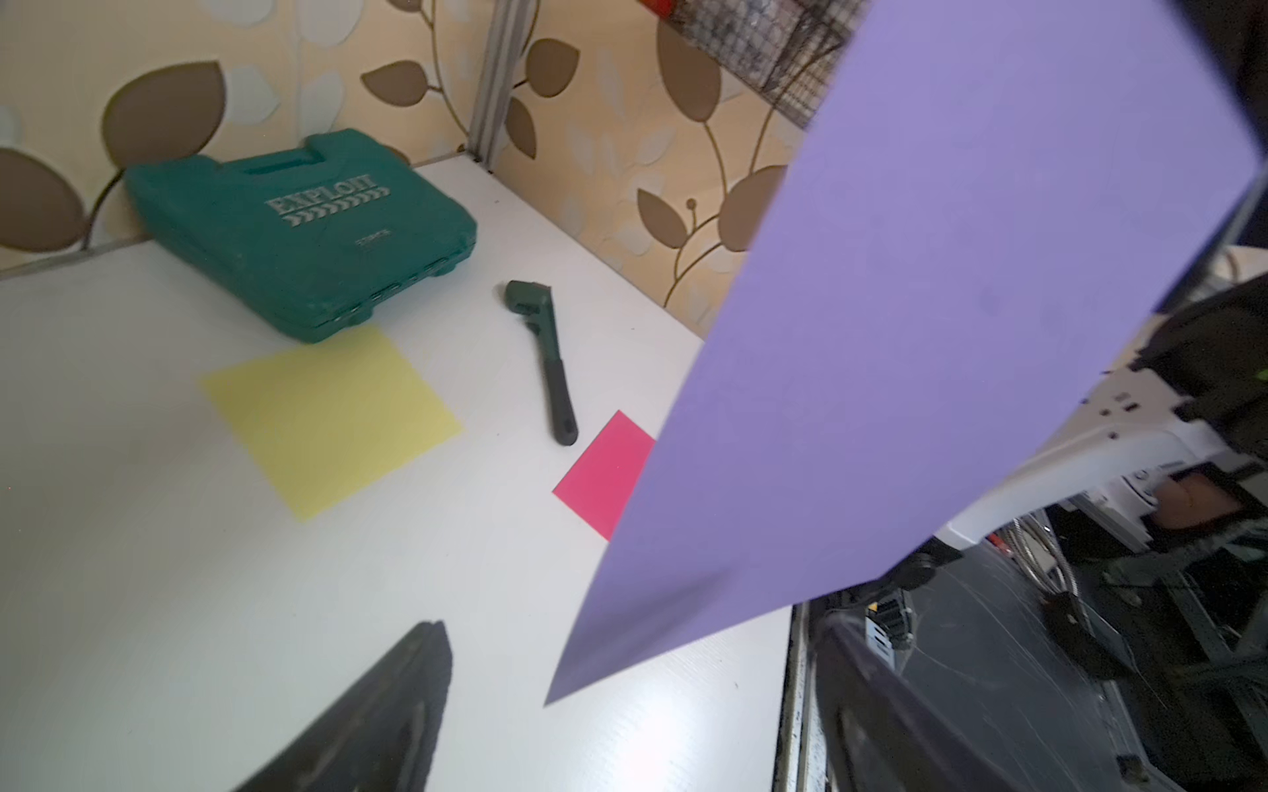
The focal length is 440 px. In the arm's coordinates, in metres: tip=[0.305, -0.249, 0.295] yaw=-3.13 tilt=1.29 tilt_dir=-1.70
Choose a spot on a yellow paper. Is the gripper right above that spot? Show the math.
Yellow paper: pixel (331, 417)
Going straight down, the gripper lands at: (438, 790)
Error right in the picture ≈ -0.157 m
Error up in the picture ≈ 0.225 m
Picture right, in the arm's axes = (cos(yaw), sin(yaw)) = (cos(-3.13), sin(-3.13)) = (-1.000, -0.012)
Picture up, in the arm's axes = (-sin(yaw), cos(yaw)) = (0.012, -1.000)
Move = error right × picture right + error up × picture up = -0.157 × (-1.000, -0.012) + 0.225 × (0.012, -1.000) = (0.160, -0.223) m
New position = tip + move = (0.305, -0.249) + (0.160, -0.223) = (0.465, -0.472) m
Length of the move = √(0.160² + (-0.223)²) = 0.274 m
Lined up (within 0.02 m)? 0.274 ≥ 0.02, so no
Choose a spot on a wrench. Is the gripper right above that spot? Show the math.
Wrench: pixel (555, 371)
Going straight down, the gripper lands at: (438, 790)
Error right in the picture ≈ 0.023 m
Error up in the picture ≈ 0.349 m
Picture right, in the arm's axes = (cos(yaw), sin(yaw)) = (cos(-3.13), sin(-3.13)) = (-1.000, -0.012)
Picture up, in the arm's axes = (-sin(yaw), cos(yaw)) = (0.012, -1.000)
Move = error right × picture right + error up × picture up = 0.023 × (-1.000, -0.012) + 0.349 × (0.012, -1.000) = (-0.019, -0.349) m
New position = tip + move = (0.305, -0.249) + (-0.019, -0.349) = (0.286, -0.598) m
Length of the move = √((-0.019)² + (-0.349)²) = 0.350 m
Lined up (within 0.02 m)? 0.350 ≥ 0.02, so no
